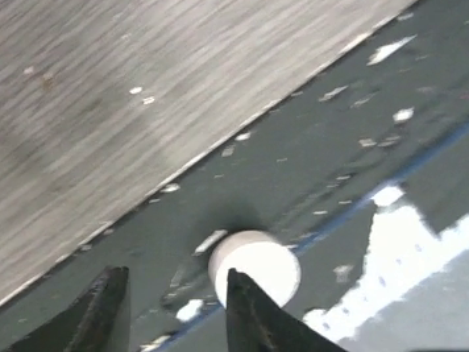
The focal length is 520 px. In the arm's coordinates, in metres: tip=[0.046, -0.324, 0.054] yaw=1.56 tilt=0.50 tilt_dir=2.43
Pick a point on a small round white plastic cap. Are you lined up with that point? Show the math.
Small round white plastic cap: pixel (253, 253)
Spot straight below the gripper: (138, 214)
Error right in the image ≈ 0.041 m
Error up in the image ≈ -0.019 m
Image right, in the arm's axes = (cos(yaw), sin(yaw)) = (cos(1.56), sin(1.56)) = (0.011, 1.000)
Image up, in the arm's axes = (-sin(yaw), cos(yaw)) = (-1.000, 0.011)
Move = error right × image right + error up × image up = 0.041 × (0.011, 1.000) + (-0.019) × (-1.000, 0.011) = (0.019, 0.041) m
Target = tip + move = (0.046, -0.324) + (0.019, 0.041) = (0.065, -0.283) m
Distance to move = √(0.019² + 0.041²) = 0.045 m
Lined up (within 0.02 m)? 0.045 ≥ 0.02, so no
